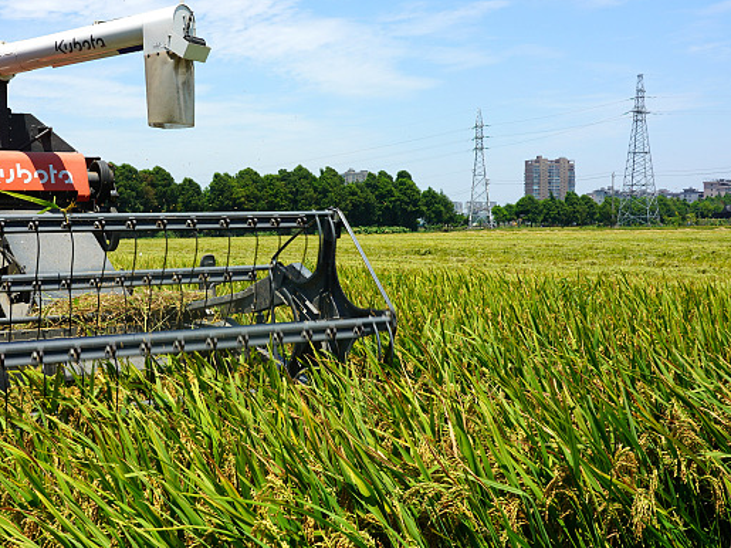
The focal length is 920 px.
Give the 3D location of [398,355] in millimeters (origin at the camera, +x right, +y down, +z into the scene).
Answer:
(133, 351, 3993)

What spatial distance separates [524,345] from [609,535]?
7.49ft

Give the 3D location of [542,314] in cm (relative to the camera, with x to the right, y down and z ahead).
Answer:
(118, 28, 645)

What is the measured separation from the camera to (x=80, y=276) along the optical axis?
4267 mm

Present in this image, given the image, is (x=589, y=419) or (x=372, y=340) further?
(x=372, y=340)

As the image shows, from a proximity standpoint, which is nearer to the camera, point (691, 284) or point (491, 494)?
point (491, 494)

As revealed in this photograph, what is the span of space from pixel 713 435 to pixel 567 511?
2.20 ft

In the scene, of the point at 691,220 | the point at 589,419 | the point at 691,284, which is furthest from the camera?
the point at 691,220

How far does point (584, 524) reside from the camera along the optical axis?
2366 mm

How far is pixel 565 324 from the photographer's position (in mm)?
5681

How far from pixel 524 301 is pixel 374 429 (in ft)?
14.8

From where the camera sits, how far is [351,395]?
3.23m

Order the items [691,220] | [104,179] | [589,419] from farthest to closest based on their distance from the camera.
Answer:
[691,220] → [104,179] → [589,419]

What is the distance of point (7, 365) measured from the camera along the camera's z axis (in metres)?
3.04

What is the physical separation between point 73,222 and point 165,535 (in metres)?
1.78

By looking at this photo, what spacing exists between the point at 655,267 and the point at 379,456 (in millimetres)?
15301

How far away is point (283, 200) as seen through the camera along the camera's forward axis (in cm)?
6493

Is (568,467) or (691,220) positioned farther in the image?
(691,220)

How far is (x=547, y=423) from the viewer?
2.86m

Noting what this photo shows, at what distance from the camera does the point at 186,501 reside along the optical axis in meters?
2.23

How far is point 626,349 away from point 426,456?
2.31m

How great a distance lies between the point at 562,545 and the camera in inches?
93.8

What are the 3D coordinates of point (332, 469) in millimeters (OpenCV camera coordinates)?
(-88, 516, 2436)
